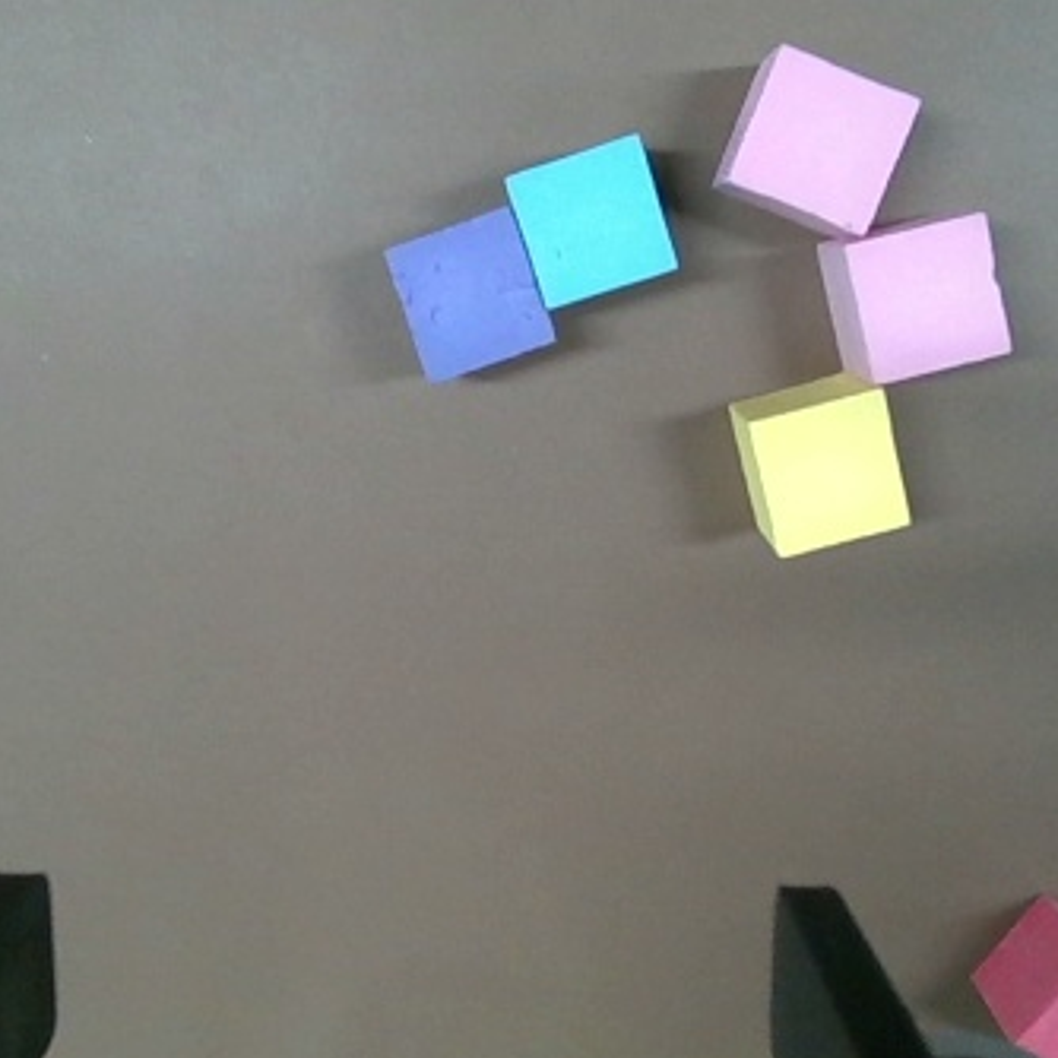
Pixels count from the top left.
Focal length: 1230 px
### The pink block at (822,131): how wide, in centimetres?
6.8

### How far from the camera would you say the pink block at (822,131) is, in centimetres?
51.2

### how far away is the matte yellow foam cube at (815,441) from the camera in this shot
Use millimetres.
537

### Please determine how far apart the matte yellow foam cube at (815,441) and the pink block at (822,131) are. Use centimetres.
13.1

